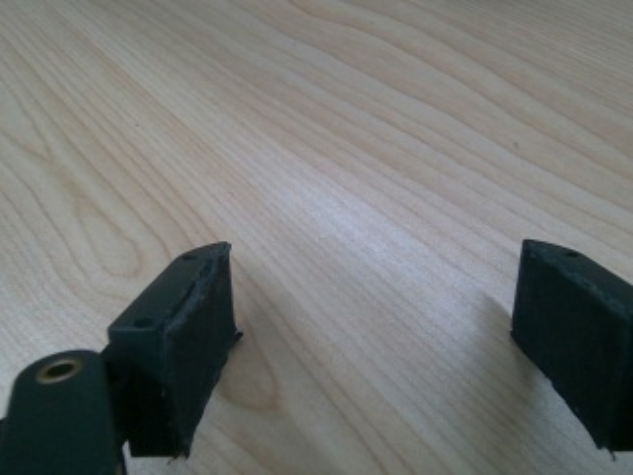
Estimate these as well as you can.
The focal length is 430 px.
**Question:** Which of the two, point <418, 129> or point <289, 28>, is further from the camera?
**Answer:** point <289, 28>

**Question:** From where this photo was taken, how far away is point <141, 390>?
**Answer:** approx. 6.3 cm

**Question:** In this image, which is closer: point <434, 442> or point <592, 194>?
**Answer:** point <434, 442>

**Question:** Is it point <248, 218> or point <608, 291> that's farther from the camera?
**Answer:** point <248, 218>

**Question:** Find the real distance, not the image one, between point <289, 28> and point <592, 194>.
**Answer:** approx. 12.2 cm

**Question:** How far apart are point <434, 442> and point <141, 390> in real space, point to point?
**Answer:** approx. 6.2 cm

